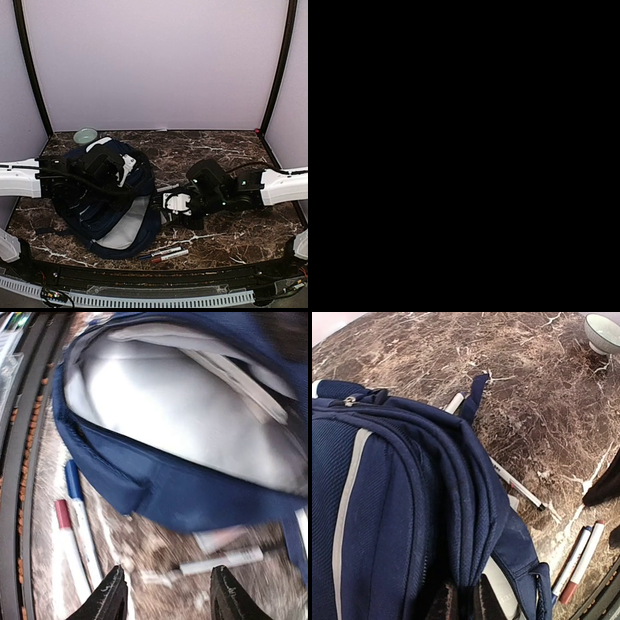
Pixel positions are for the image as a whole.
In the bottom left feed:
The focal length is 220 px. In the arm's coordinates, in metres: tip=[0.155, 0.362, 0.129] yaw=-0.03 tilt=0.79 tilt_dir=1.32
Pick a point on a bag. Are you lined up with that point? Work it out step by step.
Bag: pixel (181, 495)
Spot straight below the gripper: (146, 556)
Error right in the image: about 0.020 m
Error up in the image: about 0.051 m
Image right, in the arm's axes = (cos(yaw), sin(yaw)) = (cos(-0.03), sin(-0.03)) = (1.000, -0.030)
Image up, in the arm's axes = (-sin(yaw), cos(yaw)) = (0.030, 1.000)
Move = error right * image right + error up * image up = 0.020 * (1.000, -0.030) + 0.051 * (0.030, 1.000) = (0.022, 0.050) m
Target = tip + move = (0.155, 0.362) + (0.022, 0.050) = (0.177, 0.412) m
Length of the move = sqrt(0.022^2 + 0.050^2) = 0.055 m
Lined up (within 0.02 m)? 0.055 >= 0.02, so no
